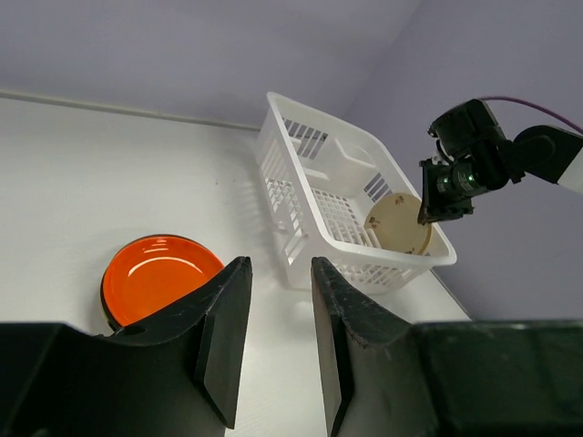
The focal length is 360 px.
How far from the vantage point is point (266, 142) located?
27.40 inches

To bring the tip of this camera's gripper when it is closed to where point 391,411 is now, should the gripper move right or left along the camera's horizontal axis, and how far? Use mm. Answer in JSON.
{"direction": "right", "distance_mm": 18}

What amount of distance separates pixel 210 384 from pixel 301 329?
471mm

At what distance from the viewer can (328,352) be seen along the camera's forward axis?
3.47 inches

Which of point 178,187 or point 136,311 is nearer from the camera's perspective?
point 136,311

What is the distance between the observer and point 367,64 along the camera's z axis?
37.33 inches

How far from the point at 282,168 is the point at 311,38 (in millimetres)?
344

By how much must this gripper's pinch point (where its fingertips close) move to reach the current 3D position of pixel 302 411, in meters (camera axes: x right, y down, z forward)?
(0.017, 0.220, 0.296)

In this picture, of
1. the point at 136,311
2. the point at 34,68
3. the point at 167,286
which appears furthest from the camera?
the point at 34,68

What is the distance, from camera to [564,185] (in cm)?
41.5

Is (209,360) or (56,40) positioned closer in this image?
(209,360)

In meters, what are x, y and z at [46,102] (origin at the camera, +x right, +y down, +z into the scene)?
(-0.420, -0.205, 0.597)

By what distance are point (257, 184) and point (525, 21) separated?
0.64m

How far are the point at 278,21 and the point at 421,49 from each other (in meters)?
0.38

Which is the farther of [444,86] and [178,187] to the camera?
[444,86]

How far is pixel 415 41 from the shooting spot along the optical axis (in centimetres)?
88.7

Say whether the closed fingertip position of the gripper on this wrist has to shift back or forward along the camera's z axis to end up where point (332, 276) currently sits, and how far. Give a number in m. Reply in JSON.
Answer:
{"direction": "back", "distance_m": 0.034}

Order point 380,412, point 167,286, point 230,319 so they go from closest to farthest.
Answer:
1. point 380,412
2. point 230,319
3. point 167,286

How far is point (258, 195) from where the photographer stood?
71.1cm

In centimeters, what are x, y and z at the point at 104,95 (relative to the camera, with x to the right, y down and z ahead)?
(-35.5, -24.0, 66.0)

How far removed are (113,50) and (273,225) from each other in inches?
16.23

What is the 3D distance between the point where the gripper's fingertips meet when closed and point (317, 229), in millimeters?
349

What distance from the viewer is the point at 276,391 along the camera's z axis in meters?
0.45

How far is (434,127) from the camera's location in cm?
48.9

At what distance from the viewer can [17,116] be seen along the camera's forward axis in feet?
1.77

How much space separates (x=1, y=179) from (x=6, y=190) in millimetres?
20

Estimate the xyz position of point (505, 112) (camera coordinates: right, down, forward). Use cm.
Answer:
(45.2, -23.9, 75.7)
